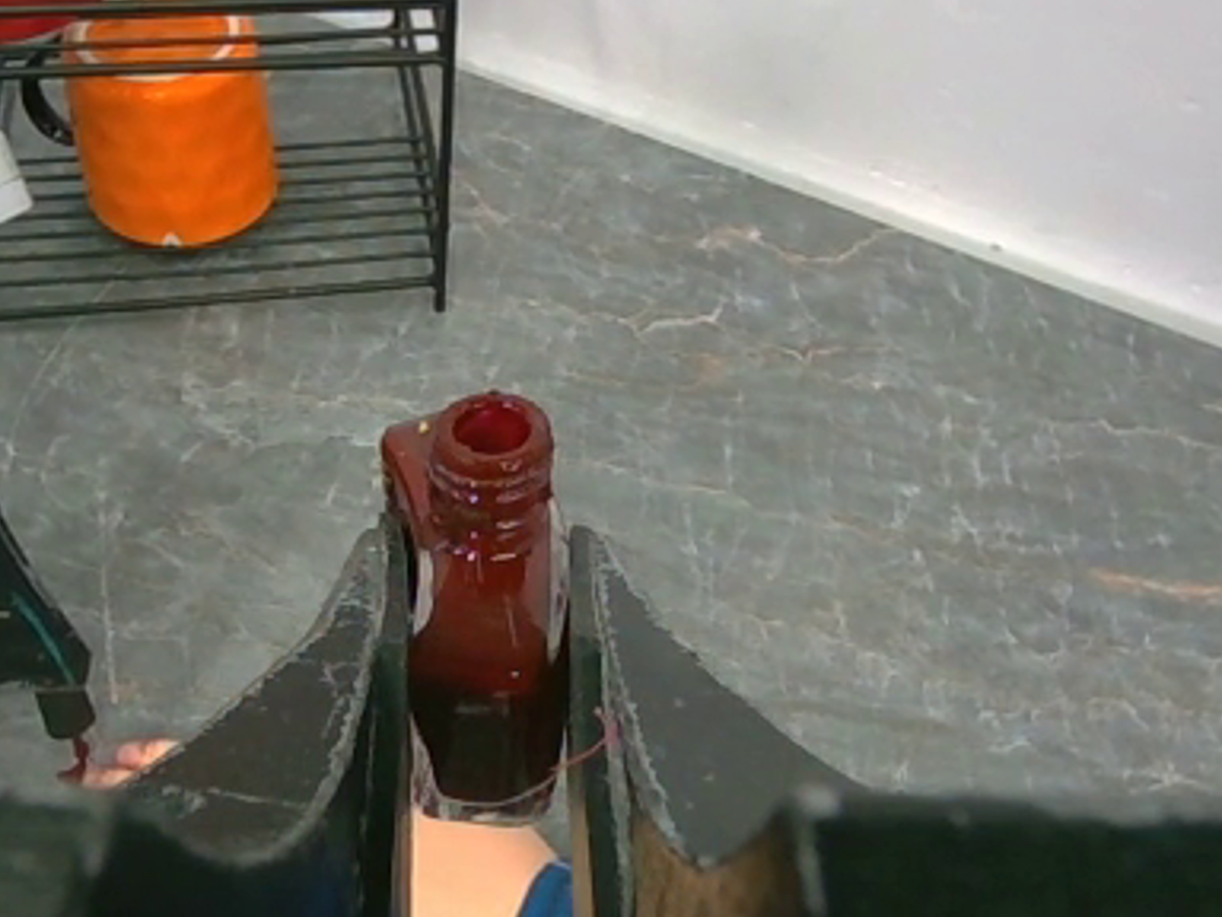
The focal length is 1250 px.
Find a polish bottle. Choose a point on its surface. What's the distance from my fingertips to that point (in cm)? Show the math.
Where the fingertips would meet: pixel (499, 565), depth ~ 14.9 cm
Polish bottle: pixel (469, 469), depth ~ 11.9 cm
Ahead = object depth - fingertip depth = 11.9 - 14.9 = -3.0 cm
Right of the fingertips ~ -0.3 cm
Down from the fingertips ~ -1.3 cm
Distance = sqrt(ahead**2 + right**2 + down**2) = sqrt((-3.0)**2 + (-0.3)**2 + (-1.3)**2) = 3.3 cm
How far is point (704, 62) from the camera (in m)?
0.66
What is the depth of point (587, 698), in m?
0.10
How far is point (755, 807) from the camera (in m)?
0.08
